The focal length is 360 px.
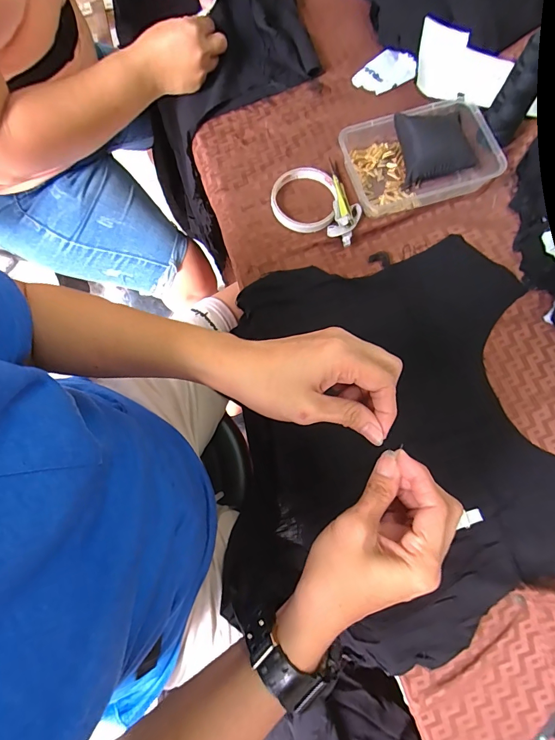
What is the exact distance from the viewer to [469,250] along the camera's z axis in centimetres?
45.7

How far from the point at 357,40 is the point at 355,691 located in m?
0.885

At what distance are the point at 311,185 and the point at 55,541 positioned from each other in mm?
457

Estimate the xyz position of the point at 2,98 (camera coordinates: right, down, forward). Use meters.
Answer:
(-0.291, -0.286, 0.390)

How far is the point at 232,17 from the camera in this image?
50.1 centimetres

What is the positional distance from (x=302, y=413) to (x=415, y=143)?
38.5cm

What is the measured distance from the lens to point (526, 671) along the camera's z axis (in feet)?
1.160

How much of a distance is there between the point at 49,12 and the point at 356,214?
46.4 cm

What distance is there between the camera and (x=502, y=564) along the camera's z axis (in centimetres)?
37.1

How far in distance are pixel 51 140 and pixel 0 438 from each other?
38.7cm

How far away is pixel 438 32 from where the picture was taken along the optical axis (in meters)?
0.450

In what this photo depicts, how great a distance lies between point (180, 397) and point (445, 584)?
0.381 meters

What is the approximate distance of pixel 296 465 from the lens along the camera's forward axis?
53.5 cm

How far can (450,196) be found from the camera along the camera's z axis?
464mm

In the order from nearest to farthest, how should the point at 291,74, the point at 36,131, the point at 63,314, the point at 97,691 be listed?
the point at 97,691 < the point at 63,314 < the point at 36,131 < the point at 291,74

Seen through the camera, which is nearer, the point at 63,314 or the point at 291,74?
the point at 63,314

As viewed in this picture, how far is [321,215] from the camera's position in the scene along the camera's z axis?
1.493ft

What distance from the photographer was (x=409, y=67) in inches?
20.14

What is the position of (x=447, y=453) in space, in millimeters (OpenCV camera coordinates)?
(188, 92, 403)

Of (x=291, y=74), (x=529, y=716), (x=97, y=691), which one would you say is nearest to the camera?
(x=97, y=691)

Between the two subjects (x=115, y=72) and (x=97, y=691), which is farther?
(x=115, y=72)

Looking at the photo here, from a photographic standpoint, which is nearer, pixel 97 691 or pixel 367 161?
pixel 97 691

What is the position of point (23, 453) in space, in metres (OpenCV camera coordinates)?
(-0.162, 0.053, 0.229)
